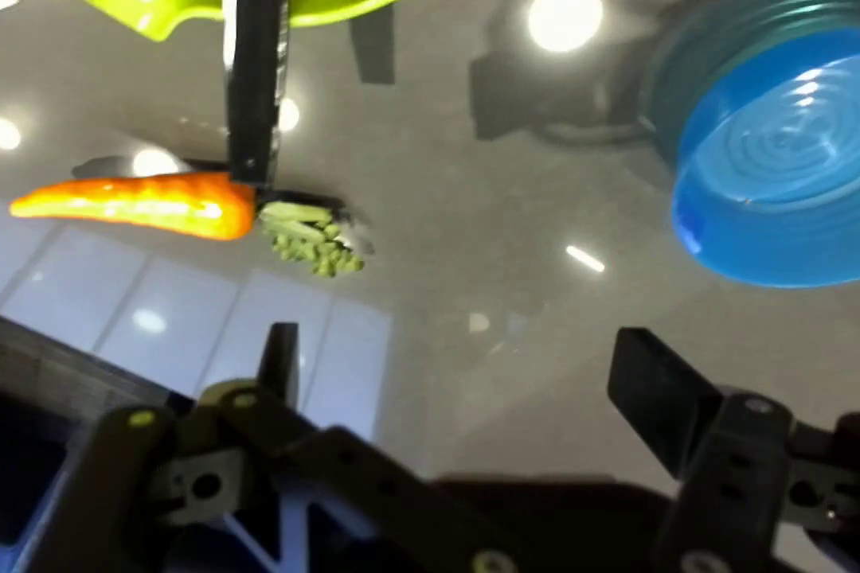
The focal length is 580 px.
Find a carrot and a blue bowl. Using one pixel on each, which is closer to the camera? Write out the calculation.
Carrot: pixel (134, 203), depth ≈ 33.1 cm
Blue bowl: pixel (720, 239), depth ≈ 29.0 cm
Compare the depths: 29.0 < 33.1
Answer: blue bowl
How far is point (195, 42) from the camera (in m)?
0.303
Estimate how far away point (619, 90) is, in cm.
28.2
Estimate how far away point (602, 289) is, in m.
0.377
